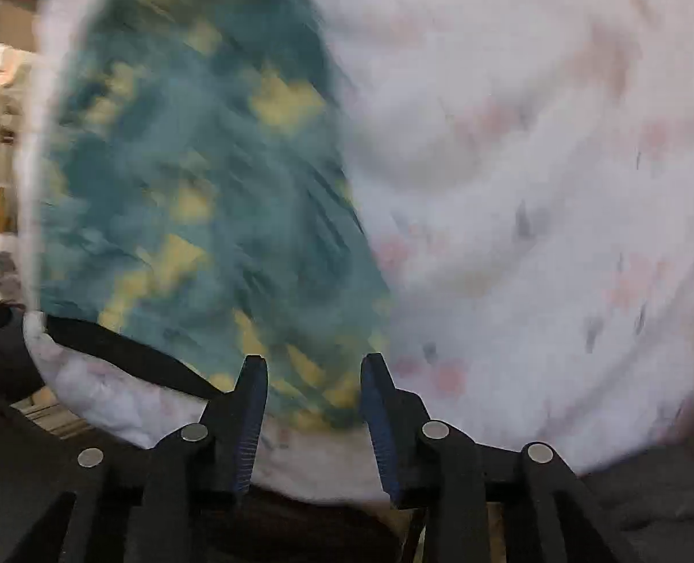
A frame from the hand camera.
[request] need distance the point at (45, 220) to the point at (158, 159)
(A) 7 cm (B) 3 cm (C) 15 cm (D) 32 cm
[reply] (C) 15 cm
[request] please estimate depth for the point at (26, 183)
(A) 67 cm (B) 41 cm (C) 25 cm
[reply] (C) 25 cm
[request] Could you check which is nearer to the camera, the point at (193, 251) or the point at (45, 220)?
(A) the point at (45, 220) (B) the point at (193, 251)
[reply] (B) the point at (193, 251)
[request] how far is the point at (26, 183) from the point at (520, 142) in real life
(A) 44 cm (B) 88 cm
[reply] (A) 44 cm
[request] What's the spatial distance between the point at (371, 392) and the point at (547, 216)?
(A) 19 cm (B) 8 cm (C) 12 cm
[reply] (C) 12 cm
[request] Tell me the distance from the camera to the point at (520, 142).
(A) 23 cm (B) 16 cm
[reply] (B) 16 cm
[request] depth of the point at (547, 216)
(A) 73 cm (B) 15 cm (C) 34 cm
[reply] (B) 15 cm
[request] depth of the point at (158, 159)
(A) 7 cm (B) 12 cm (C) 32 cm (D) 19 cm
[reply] (D) 19 cm
